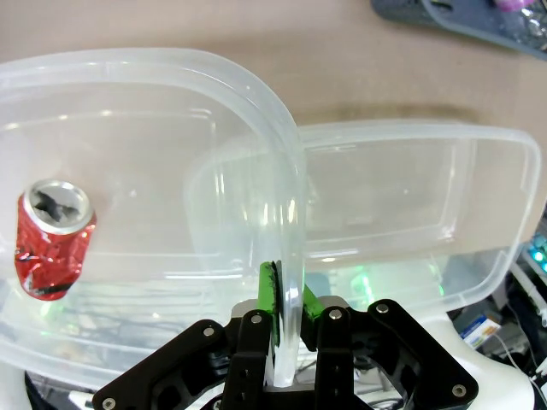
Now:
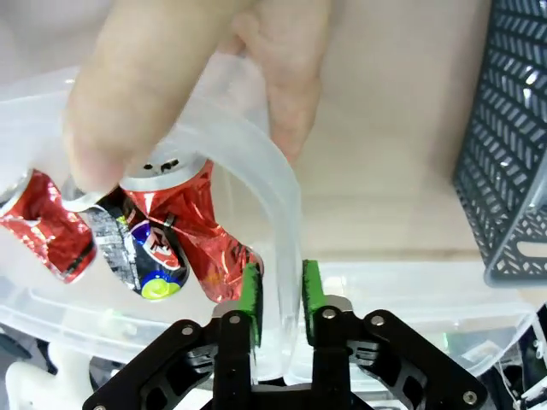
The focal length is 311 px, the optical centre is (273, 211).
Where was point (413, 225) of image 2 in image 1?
[344, 67]
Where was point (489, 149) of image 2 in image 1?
out of view
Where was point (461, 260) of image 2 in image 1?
[424, 123]
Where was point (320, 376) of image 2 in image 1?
on the gripper
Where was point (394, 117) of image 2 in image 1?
out of view
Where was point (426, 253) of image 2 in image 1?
[373, 110]
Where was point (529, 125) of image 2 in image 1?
out of view
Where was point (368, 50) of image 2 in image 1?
out of view
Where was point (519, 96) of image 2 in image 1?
out of view
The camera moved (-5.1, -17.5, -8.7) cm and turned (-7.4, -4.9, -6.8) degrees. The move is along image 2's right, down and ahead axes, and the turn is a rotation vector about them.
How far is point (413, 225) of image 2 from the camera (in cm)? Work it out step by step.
In image 1: (344, 67)
Lens distortion: too large to triangulate
Depth ≈ 32.9 cm
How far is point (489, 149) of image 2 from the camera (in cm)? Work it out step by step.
In image 1: out of view, so can't triangulate
Depth ≈ 21.1 cm
